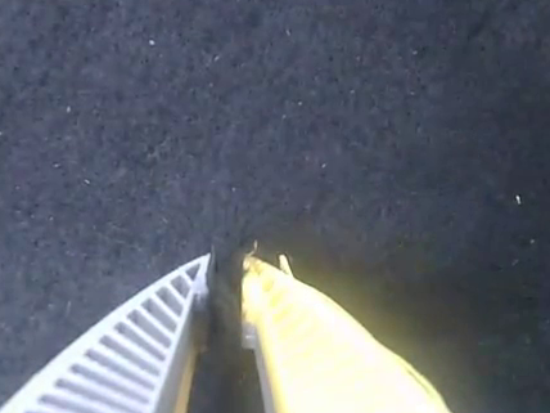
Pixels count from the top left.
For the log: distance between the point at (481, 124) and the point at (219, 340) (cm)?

8.4

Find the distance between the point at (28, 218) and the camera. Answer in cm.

13.8

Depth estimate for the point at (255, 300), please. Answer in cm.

11.5

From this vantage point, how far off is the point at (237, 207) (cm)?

14.2

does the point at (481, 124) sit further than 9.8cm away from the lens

Yes.

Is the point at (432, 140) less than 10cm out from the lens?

No.

